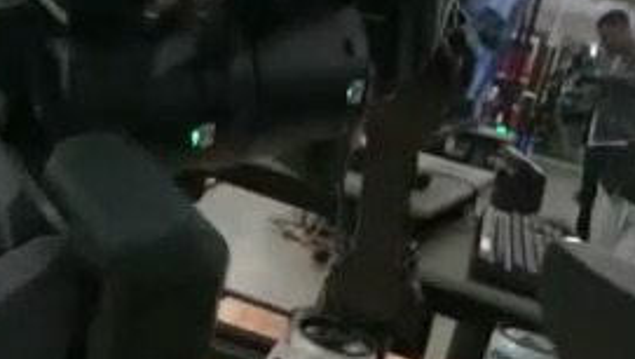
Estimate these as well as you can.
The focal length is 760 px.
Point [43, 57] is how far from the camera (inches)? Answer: 6.9 inches.
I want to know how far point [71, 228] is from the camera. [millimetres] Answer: 128 millimetres.
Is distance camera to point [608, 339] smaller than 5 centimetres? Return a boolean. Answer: False
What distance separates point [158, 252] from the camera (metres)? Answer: 0.125 metres.
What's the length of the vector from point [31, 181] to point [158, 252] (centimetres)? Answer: 3.2 centimetres.
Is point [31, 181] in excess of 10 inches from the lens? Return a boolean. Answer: False
